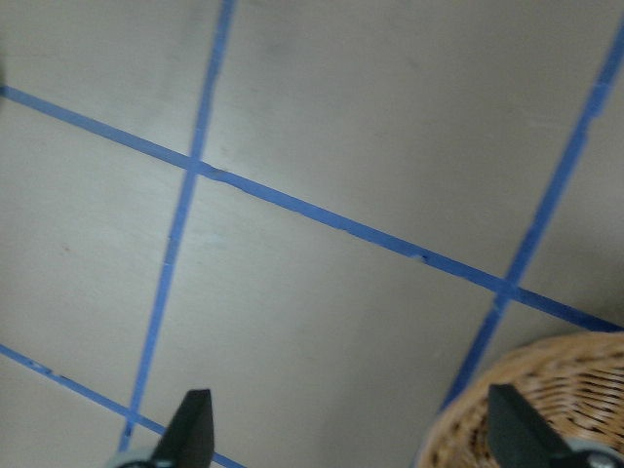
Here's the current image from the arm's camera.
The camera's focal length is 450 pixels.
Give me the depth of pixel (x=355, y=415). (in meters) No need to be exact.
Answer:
0.36 meters.
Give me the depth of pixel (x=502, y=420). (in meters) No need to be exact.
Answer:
0.13 meters.
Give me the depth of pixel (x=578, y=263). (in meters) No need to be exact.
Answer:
0.29 meters.
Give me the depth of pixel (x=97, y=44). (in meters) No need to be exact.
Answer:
0.34 meters.
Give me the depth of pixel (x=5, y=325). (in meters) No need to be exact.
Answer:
0.43 meters.
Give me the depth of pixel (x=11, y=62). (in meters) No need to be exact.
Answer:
0.36 meters.
